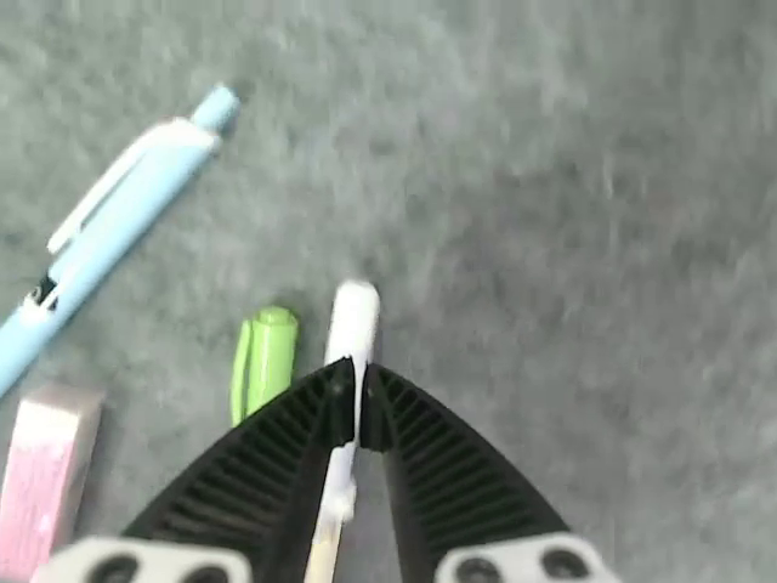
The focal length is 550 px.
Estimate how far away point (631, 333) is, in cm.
15.7
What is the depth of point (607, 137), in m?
0.14
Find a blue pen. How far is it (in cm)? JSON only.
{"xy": [141, 182], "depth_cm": 13.4}
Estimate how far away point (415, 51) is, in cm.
13.5
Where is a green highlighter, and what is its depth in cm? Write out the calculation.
Position in the image: (262, 364)
Opposite edges: (233, 363), (291, 370)
Apparent size = sqrt((291 - 233)^2 + (370 - 363)^2) = 58 px
Actual size: about 1.5 cm
Distance from the camera = focal length * actual size / apparent size = 550 * 1.5 / 58 = 14.2 cm
